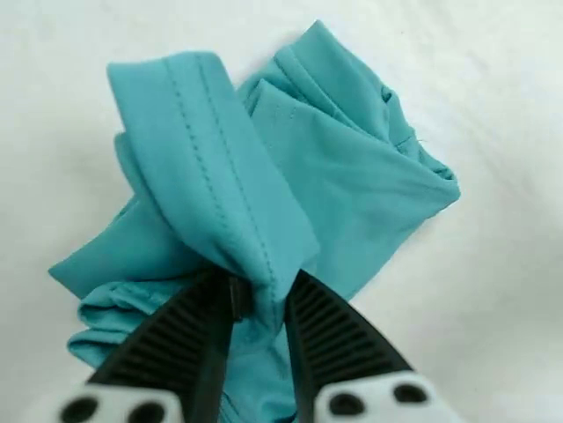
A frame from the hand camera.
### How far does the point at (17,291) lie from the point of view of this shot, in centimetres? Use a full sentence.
From where the picture was taken, the point at (17,291) is about 21.6 cm away.

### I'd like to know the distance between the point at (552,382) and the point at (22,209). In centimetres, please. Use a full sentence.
The direct distance between the point at (552,382) and the point at (22,209) works out to 30.5 cm.

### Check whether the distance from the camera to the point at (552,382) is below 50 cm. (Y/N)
Y

